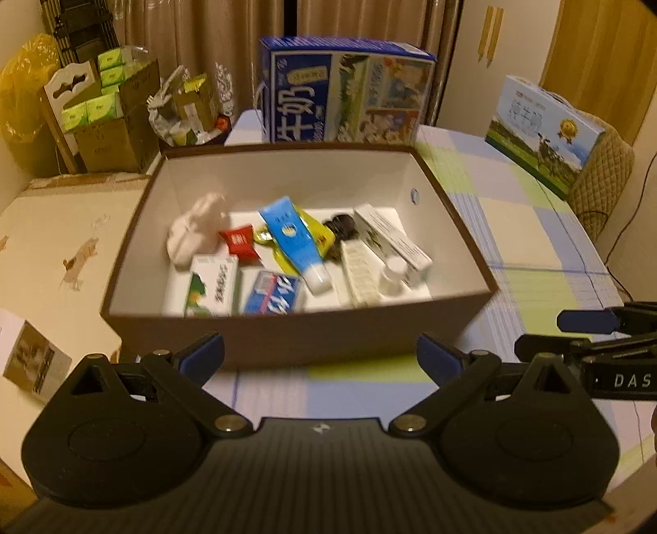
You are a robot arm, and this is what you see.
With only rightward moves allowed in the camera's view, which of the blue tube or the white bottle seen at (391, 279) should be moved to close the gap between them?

The blue tube

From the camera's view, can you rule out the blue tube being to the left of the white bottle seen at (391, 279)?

No

